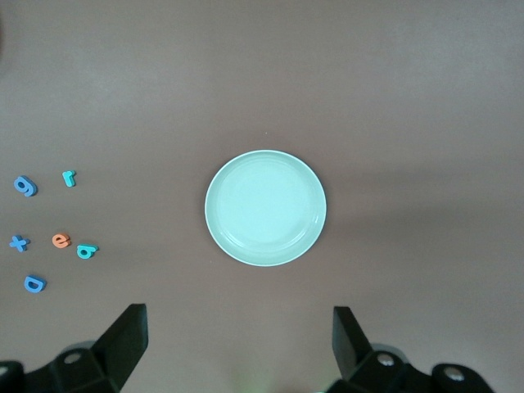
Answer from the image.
the blue plate width, estimated	202 mm
